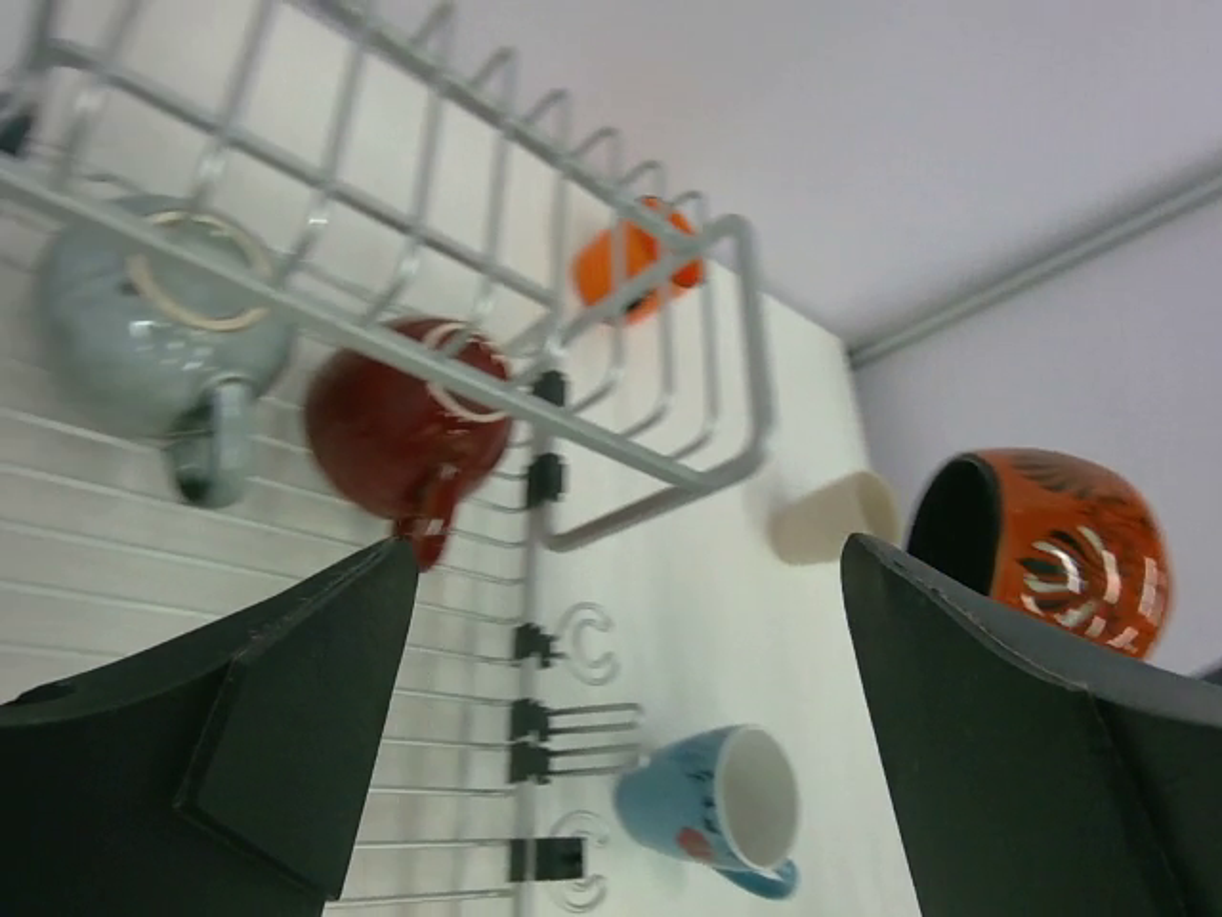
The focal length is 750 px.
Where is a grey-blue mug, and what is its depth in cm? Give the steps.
Position in the image: (711, 801)
Edge pixels: (695, 861), (754, 726)
Apparent size = √((754 − 695)² + (861 − 726)²) = 147 px
Actual size ≈ 8.7 cm
Distance = focal length × actual size / apparent size = 750 × 8.7 / 147 = 44.4 cm
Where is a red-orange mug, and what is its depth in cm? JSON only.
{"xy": [596, 268], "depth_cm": 65.7}
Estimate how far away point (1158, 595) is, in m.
0.21
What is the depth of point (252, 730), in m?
0.09
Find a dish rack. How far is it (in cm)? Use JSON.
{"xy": [291, 157], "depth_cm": 38.6}
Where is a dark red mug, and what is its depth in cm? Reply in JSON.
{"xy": [405, 447], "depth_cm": 37.1}
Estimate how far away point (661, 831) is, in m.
0.46
